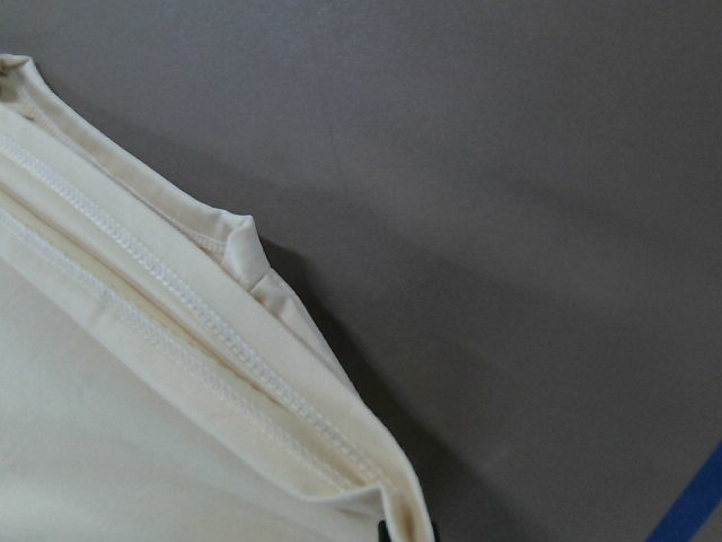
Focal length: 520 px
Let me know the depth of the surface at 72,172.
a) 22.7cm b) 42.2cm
a) 22.7cm
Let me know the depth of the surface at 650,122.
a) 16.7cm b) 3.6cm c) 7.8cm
a) 16.7cm
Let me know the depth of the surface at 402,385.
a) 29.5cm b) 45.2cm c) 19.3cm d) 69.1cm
c) 19.3cm
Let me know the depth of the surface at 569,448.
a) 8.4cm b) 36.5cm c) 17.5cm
c) 17.5cm
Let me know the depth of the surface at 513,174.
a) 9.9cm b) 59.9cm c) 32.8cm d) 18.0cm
d) 18.0cm
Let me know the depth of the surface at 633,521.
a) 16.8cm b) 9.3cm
a) 16.8cm
